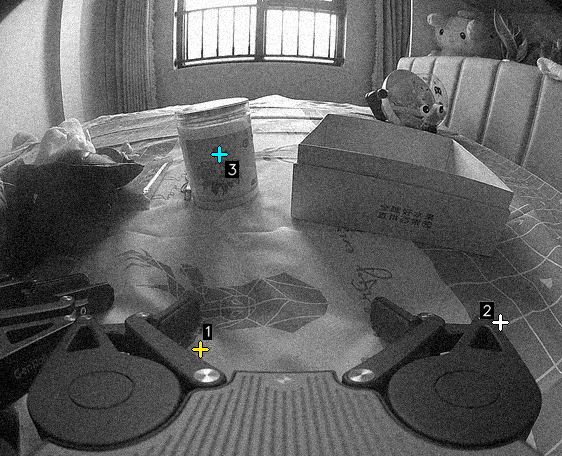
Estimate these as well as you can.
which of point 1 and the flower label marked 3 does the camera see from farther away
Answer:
flower label marked 3
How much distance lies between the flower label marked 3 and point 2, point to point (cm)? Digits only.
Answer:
25.9
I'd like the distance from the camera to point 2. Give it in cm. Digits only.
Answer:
12.3
